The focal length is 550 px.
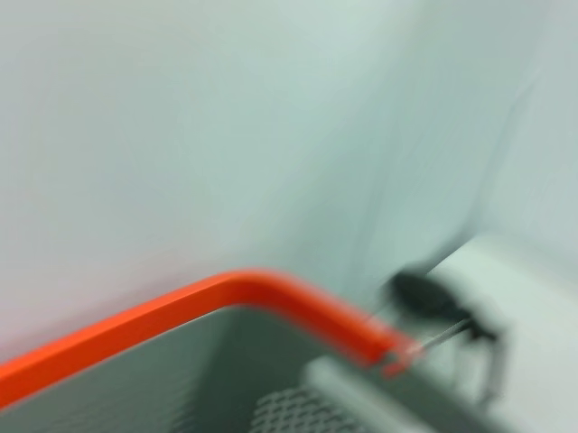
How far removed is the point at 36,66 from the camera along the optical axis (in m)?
0.259

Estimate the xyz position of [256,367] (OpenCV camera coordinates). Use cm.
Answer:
(-1.9, 10.8, 40.3)

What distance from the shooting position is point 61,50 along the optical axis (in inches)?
10.41

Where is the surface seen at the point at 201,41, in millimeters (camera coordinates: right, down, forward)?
(-47, -104, 322)

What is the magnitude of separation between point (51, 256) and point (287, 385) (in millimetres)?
185

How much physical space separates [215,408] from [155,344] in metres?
0.089

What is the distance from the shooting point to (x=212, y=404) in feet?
1.390

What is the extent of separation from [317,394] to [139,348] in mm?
124

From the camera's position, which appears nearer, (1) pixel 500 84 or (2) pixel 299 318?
(2) pixel 299 318

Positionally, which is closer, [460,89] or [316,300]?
[316,300]

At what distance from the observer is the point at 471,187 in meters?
0.864

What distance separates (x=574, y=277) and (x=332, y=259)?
0.444 m

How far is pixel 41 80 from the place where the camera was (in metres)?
0.264

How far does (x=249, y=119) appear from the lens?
0.384 metres

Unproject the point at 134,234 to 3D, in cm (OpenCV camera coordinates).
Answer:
(-9.5, 1.0, 35.3)

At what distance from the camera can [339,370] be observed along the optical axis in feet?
1.256

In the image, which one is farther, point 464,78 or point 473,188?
point 473,188

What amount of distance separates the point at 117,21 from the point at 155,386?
0.244 meters

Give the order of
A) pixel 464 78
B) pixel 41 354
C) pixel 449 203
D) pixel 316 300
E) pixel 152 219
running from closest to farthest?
pixel 41 354 → pixel 152 219 → pixel 316 300 → pixel 464 78 → pixel 449 203

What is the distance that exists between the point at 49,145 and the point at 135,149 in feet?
0.172

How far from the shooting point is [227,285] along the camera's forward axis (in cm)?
40.9

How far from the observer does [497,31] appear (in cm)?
66.0

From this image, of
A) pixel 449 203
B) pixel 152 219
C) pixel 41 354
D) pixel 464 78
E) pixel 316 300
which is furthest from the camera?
pixel 449 203
